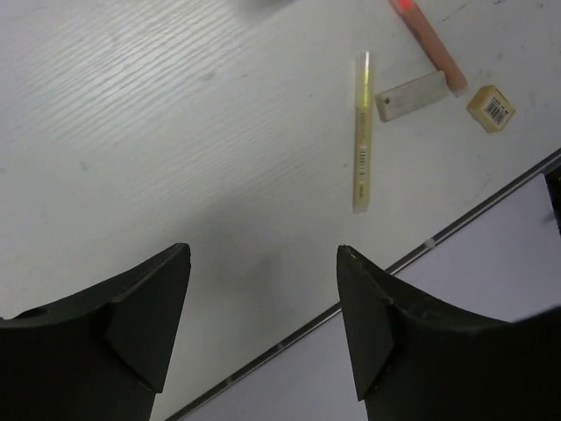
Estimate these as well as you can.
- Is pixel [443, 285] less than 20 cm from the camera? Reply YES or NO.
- NO
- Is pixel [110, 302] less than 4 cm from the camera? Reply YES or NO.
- NO
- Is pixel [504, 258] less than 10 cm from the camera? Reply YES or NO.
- NO
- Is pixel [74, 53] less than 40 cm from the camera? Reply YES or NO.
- YES
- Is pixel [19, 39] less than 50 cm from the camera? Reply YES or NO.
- YES
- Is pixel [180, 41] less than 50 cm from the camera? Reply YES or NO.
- YES
